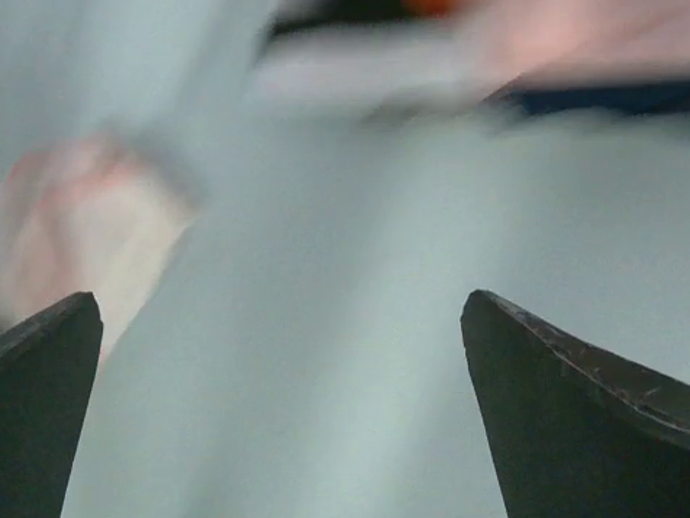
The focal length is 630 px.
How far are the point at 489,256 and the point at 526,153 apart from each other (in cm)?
5.4

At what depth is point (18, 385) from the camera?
0.324ft

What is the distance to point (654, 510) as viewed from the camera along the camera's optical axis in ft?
0.258

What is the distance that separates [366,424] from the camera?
0.321 m

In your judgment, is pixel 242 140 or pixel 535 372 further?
pixel 242 140

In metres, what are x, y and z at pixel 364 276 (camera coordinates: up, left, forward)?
(-0.009, -0.009, 0.324)

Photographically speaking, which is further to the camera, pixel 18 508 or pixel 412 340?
pixel 412 340

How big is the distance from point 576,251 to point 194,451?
8.66 inches

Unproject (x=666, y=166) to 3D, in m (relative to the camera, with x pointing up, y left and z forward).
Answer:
(0.044, -0.151, 0.309)

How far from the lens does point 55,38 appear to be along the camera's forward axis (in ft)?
1.150

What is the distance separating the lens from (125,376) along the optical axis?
33.8cm

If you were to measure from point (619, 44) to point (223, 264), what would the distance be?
211 mm

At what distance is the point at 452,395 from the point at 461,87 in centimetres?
14.8

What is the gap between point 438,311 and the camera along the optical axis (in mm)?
319

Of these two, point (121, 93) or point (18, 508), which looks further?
point (121, 93)

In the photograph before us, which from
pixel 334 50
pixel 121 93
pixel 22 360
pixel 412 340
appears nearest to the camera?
pixel 22 360

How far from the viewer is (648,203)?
0.309 m

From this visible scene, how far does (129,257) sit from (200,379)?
79mm

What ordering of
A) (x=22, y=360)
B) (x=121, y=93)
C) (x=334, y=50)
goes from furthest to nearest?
(x=121, y=93)
(x=334, y=50)
(x=22, y=360)

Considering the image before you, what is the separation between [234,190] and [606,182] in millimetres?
187

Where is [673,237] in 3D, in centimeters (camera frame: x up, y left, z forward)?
(1.1, -15.3, 30.7)

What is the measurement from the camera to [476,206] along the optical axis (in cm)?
31.8

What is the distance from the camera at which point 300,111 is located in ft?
1.088
